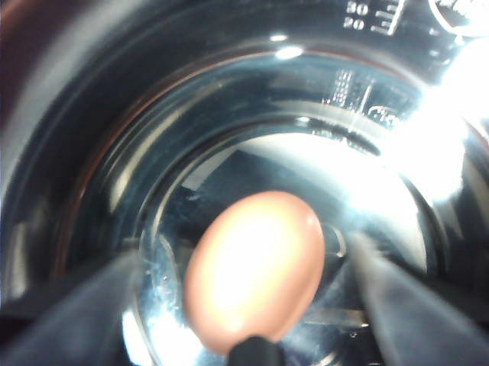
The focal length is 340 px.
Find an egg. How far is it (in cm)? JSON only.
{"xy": [256, 270], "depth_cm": 10.0}
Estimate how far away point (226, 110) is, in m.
0.164
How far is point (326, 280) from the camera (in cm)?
16.0
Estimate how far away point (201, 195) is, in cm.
16.7
